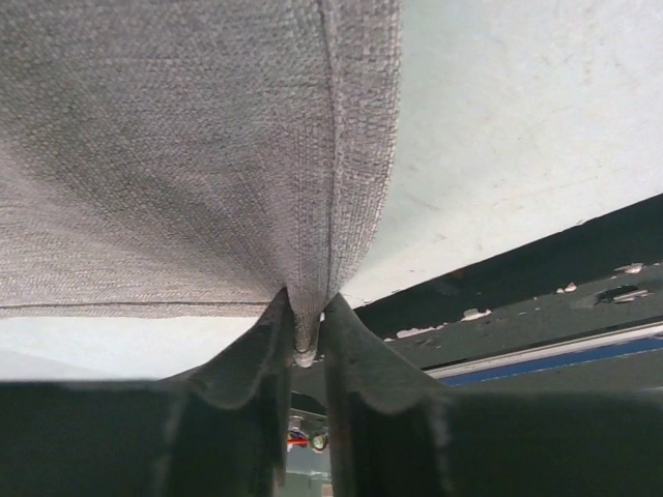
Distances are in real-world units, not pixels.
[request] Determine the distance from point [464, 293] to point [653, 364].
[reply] about 96 mm
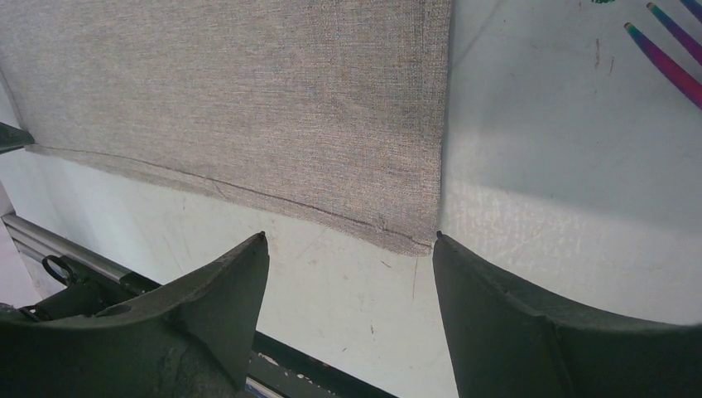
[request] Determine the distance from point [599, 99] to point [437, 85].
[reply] about 63 mm
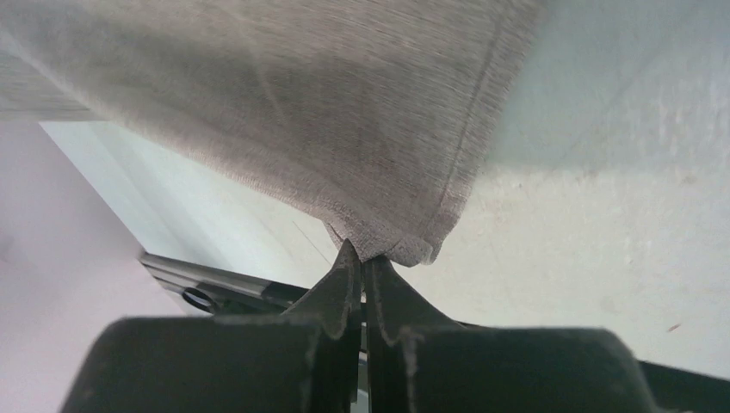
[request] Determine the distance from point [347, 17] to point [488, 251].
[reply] about 119 mm
